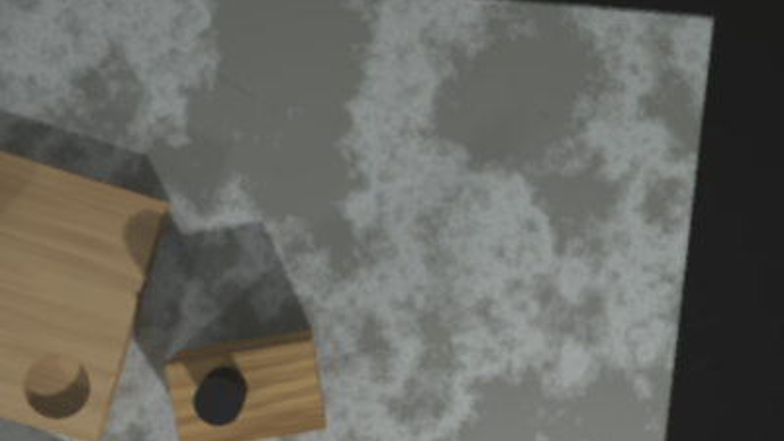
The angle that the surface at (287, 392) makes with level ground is 0°.
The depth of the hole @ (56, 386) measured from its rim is 0.9 cm.
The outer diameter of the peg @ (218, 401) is 2.0 cm.
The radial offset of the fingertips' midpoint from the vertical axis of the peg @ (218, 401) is 5.0 cm.
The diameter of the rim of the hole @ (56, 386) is 3.0 cm.
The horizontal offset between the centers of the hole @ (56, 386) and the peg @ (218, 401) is 7.8 cm.
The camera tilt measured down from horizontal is 85°.
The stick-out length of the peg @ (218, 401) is 2.7 cm.
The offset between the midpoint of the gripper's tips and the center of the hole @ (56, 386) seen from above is 12.7 cm.
